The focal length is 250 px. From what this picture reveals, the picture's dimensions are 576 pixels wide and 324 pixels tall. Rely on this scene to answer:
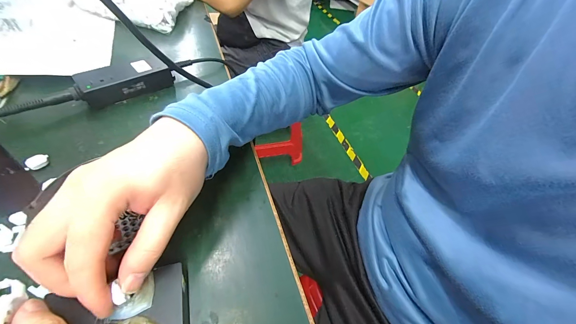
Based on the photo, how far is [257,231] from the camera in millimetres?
247

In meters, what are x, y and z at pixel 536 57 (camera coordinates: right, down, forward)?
(0.168, -0.071, 0.168)

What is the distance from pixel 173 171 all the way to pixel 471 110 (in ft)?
0.82

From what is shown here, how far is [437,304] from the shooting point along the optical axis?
27.4 cm

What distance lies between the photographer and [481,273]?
223mm

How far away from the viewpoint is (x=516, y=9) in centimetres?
17.5

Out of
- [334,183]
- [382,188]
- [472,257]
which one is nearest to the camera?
[472,257]

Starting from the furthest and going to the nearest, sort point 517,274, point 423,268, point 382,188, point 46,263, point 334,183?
1. point 334,183
2. point 382,188
3. point 423,268
4. point 517,274
5. point 46,263

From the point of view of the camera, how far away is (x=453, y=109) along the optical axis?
235mm

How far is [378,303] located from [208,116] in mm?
330

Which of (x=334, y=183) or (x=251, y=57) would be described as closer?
(x=334, y=183)

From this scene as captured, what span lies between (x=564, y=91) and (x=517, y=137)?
0.125 ft

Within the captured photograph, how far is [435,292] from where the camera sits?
10.81 inches

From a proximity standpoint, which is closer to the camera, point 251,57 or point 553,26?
point 553,26

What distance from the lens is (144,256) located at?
16.8cm

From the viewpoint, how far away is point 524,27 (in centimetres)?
17.3

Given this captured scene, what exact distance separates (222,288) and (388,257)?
0.722 ft

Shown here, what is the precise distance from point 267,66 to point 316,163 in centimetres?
110.1

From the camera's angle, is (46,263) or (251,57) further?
(251,57)

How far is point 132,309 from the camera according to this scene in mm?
172

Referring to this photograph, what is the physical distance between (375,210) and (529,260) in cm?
19.8

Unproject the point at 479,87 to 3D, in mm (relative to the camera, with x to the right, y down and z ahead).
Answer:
(159, -61, 207)

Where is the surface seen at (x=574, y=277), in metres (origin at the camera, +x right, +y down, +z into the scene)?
(0.198, 0.080, 0.172)
